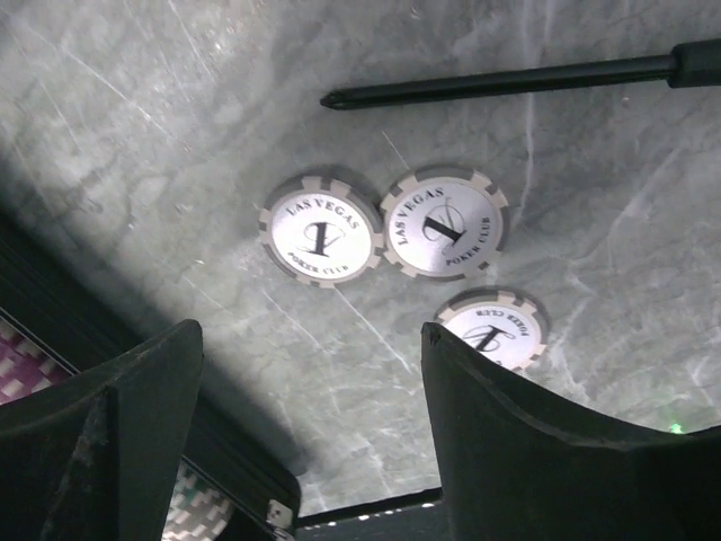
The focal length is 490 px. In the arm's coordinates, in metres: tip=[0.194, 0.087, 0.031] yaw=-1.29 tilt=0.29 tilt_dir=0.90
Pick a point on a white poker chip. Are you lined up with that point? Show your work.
White poker chip: at (444, 205)
Going straight down, the gripper lands at: (323, 285)
Gap right in the picture ~ 0.036 m
Gap up in the picture ~ 0.033 m
Picture right, in the arm's axes = (cos(yaw), sin(yaw)) = (cos(-1.29), sin(-1.29)) = (0.277, -0.961)
Picture up, in the arm's axes = (-sin(yaw), cos(yaw)) = (0.961, 0.277)
Move = gap right * picture right + gap up * picture up = 0.036 * (0.277, -0.961) + 0.033 * (0.961, 0.277) = (0.042, -0.025) m
Target = tip + move = (0.194, 0.087) + (0.042, -0.025) = (0.236, 0.062) m
Length of the move = sqrt(0.042**2 + (-0.025)**2) = 0.049 m
Lined up (within 0.02 m)? 0.049 >= 0.02, so no
